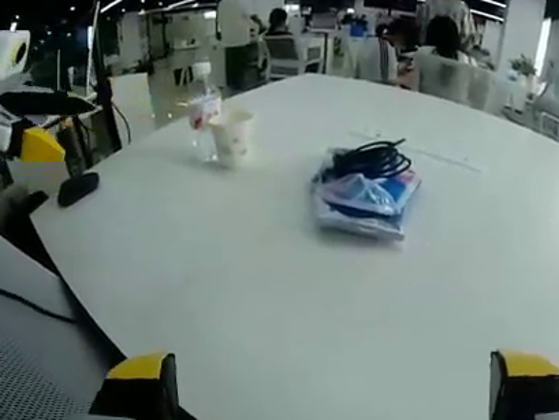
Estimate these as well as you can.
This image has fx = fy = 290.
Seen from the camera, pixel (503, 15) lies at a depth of 120 in.
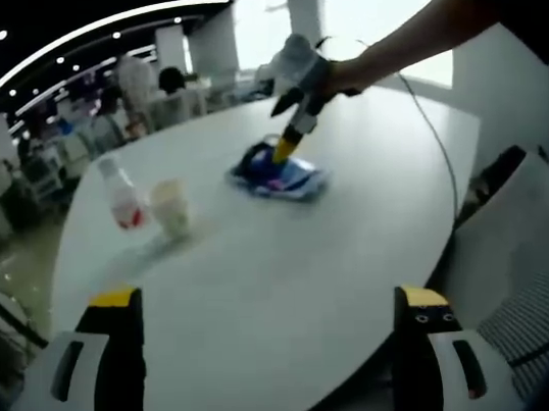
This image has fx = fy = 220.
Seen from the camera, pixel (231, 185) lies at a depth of 18 in.
